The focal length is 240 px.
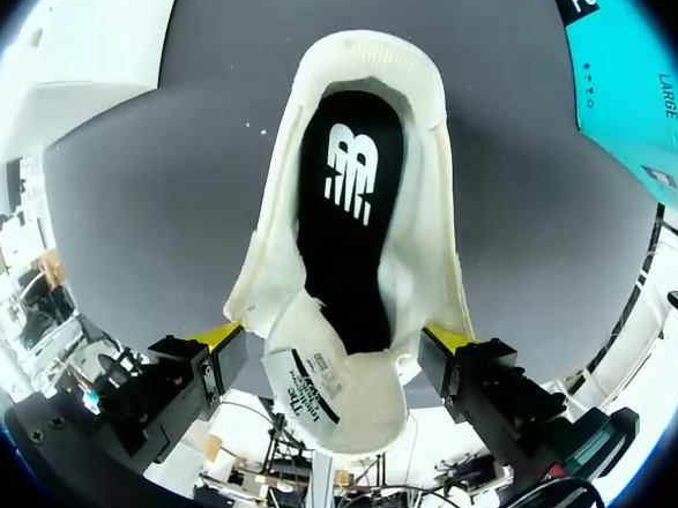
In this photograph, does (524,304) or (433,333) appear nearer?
(433,333)

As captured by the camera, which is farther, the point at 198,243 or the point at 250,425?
the point at 250,425

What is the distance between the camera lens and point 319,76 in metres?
0.07

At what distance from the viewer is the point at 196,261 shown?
0.21 m

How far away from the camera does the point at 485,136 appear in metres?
0.15

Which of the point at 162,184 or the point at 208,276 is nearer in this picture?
the point at 162,184

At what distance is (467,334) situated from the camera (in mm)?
97

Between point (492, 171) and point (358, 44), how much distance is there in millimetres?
154

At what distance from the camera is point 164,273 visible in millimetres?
223

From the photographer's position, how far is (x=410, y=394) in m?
0.28

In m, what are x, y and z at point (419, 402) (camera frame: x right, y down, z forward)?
(0.117, 0.216, 0.294)

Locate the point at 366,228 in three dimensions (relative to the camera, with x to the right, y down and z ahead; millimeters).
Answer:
(17, -16, 154)

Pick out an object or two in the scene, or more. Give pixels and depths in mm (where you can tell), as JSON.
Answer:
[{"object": "black insole", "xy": [349, 223], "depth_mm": 154}, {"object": "tongue", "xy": [333, 393]}]

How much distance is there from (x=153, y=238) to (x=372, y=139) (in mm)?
237

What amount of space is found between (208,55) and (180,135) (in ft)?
0.25

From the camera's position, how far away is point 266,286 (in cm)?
11.2

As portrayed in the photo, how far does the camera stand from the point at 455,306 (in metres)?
0.10

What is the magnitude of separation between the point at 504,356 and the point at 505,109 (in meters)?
0.18
